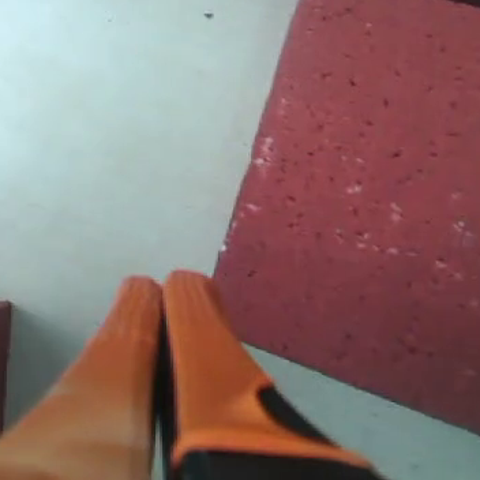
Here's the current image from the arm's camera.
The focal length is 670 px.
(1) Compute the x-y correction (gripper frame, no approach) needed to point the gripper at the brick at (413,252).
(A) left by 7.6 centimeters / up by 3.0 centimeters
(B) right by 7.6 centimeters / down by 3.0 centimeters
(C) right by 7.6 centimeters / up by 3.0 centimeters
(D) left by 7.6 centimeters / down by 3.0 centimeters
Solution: B
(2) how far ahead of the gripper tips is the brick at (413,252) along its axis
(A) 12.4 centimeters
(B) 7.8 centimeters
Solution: B
